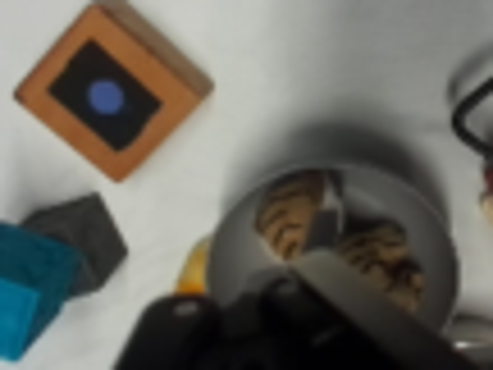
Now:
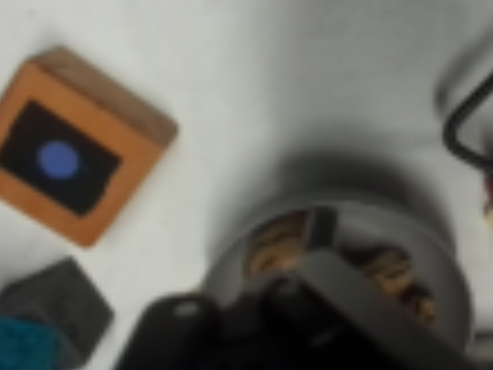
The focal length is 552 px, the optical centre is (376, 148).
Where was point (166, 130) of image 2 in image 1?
[204, 84]
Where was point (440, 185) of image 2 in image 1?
[442, 168]
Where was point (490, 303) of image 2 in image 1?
[476, 287]
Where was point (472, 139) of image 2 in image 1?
[477, 127]
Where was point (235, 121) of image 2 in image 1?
[265, 85]
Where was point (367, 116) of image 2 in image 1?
[384, 97]
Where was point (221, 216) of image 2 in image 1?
[239, 172]
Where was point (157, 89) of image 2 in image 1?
[200, 47]
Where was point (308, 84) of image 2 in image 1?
[335, 61]
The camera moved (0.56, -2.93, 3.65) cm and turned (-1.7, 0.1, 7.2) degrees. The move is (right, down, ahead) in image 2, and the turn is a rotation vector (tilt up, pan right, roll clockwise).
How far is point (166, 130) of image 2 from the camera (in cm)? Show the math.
Match in image 1: (204, 84)
Lens distortion: small
Corrected for the turn = (204, 84) rotated by (1.7, -0.1, -7.2) degrees = (195, 90)
Shift in y = 90 - 130 = -40 px
Pixels from centre = 90 - 148 = -58 px
Depth = (focal length * move down - pixels from centre * move ahead) / shift = (552 * (-2.93) - (-58) * 3.65) / (-40) = (-1617.36 - (-211.7)) / (-40) = -1405.66 / (-40) = 35.1 cm
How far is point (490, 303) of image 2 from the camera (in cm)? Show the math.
Match in image 1: (476, 287)
Lens distortion: small
Corrected for the turn = (476, 287) rotated by (1.7, -0.1, -7.2) degrees = (490, 256)
Shift in y = 256 - 303 = -47 px
Pixels from centre = 256 - 148 = 108 px
Depth = (focal length * move down - pixels from centre * move ahead) / shift = (552 * (-2.93) - 108 * 3.65) / (-47) = (-1617.36 - 394.2) / (-47) = -2011.56 / (-47) = 42.8 cm
